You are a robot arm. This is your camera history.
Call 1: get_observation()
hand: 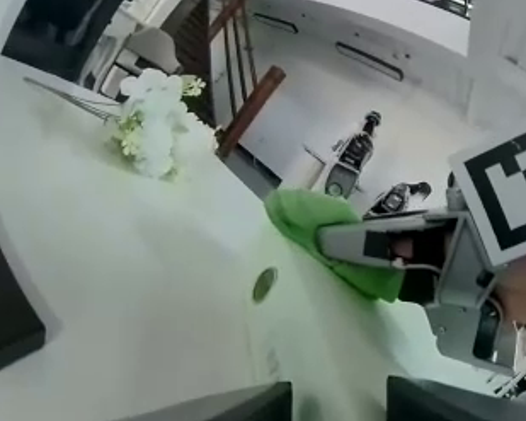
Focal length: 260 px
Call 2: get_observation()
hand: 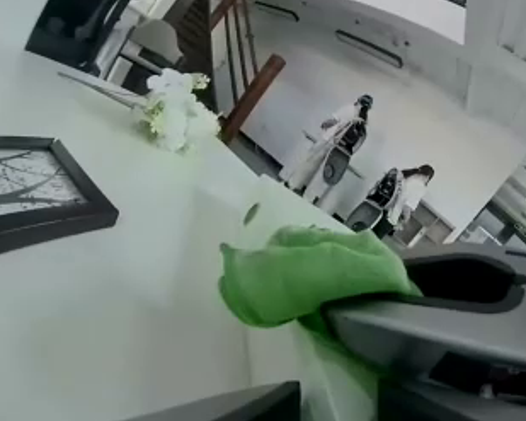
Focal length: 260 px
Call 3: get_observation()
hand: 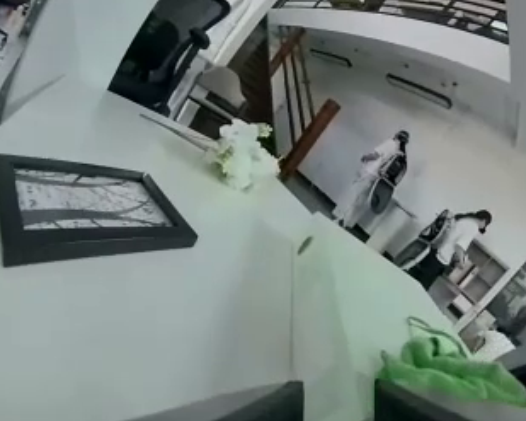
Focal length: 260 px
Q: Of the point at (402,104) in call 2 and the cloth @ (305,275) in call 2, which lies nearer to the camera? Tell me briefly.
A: I'd say the cloth @ (305,275) in call 2.
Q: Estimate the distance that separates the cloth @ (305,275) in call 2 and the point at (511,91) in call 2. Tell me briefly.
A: Straight line: 3.42 m.
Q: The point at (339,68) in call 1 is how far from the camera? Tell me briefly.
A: It's roughly 3.85 m from the lens.
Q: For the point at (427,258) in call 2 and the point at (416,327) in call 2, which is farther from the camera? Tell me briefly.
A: My answer is the point at (427,258) in call 2.
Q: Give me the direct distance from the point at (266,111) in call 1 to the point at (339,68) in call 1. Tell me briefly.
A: ~1.41 m
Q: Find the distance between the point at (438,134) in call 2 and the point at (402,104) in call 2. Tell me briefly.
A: Approximately 0.67 m.
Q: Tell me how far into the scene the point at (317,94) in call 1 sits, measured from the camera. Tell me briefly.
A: Approximately 4.01 m.
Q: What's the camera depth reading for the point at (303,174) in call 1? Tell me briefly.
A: About 3.59 m from the camera.
